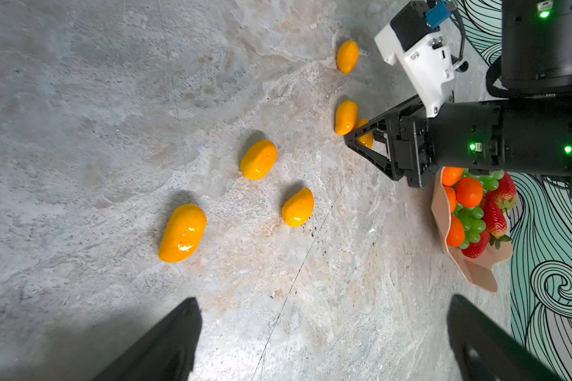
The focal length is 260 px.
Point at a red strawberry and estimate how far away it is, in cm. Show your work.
Location: (475, 248)
Opposite edges: (466, 256), (489, 236)
Span in the image = √((489 − 466)² + (256 − 236)²) = 30 px
Physical span ≈ 4.8 cm
Depth = focal length × physical span / span in the image = 260 × 4.8 / 30 = 41.6 cm
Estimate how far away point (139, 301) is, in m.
0.179
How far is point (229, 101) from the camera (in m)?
0.229
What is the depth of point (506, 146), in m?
0.192
